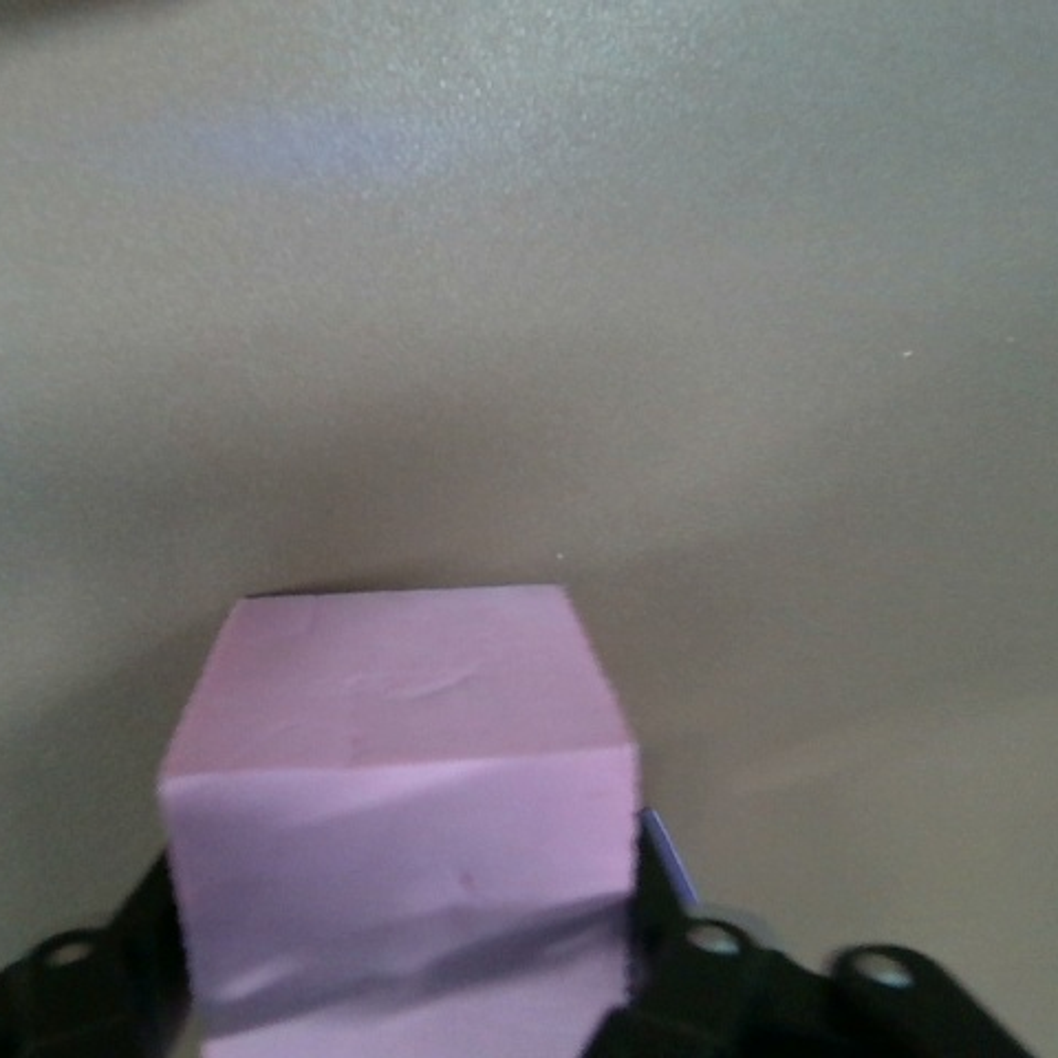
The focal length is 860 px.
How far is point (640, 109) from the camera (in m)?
0.141
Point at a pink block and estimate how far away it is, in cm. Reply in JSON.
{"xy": [402, 776], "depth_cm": 10.9}
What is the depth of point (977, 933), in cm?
20.8
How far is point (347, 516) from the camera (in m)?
0.158
